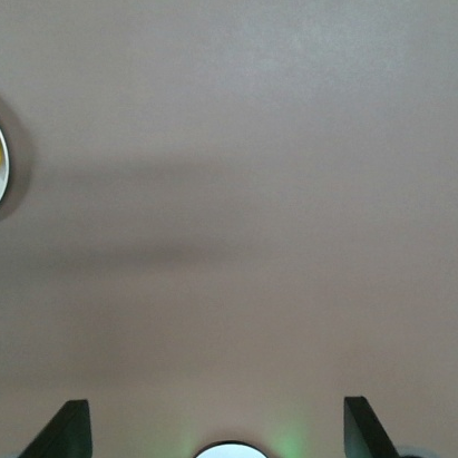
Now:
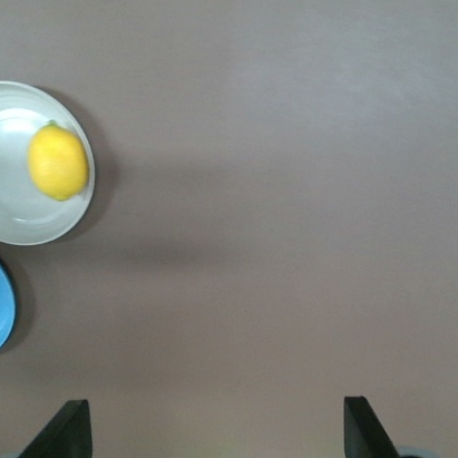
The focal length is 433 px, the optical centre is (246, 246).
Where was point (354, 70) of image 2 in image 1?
[254, 27]
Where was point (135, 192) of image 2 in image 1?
[54, 168]
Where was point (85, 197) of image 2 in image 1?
[3, 177]
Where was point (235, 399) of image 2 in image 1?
[182, 362]
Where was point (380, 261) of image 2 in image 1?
[303, 212]
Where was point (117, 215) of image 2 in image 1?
[40, 193]
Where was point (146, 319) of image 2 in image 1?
[84, 294]
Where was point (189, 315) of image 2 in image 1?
[126, 286]
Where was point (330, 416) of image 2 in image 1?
[275, 368]
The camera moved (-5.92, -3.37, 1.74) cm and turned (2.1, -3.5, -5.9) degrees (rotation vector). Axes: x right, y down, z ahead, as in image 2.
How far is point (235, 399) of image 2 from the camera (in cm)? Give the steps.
Same point in image 1: (182, 362)
Lens distortion: small
Without the rotation = (182, 362) rotated by (-2.1, 3.5, 5.9) degrees = (196, 372)
Shift in x = 196 - 235 = -39 px
Pixels from centre = 196 - 246 = -50 px
Depth = (focal length * move right - pixels from centre * move ahead) / shift = (433 * (-5.92) - (-50) * 1.74) / (-39) = (-2563.36 - (-87)) / (-39) = -2476.36 / (-39) = 63.5 cm
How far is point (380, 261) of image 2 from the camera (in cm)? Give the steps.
Same point in image 1: (303, 212)
Lens distortion: small
Without the rotation = (303, 212) rotated by (-2.1, 3.5, 5.9) degrees = (332, 235)
Shift in x = 332 - 380 = -48 px
Pixels from centre = 332 - 246 = 86 px
Depth = (focal length * move right - pixels from centre * move ahead) / shift = (433 * (-5.92) - 86 * 1.74) / (-48) = (-2563.36 - 149.64) / (-48) = -2713 / (-48) = 56.5 cm
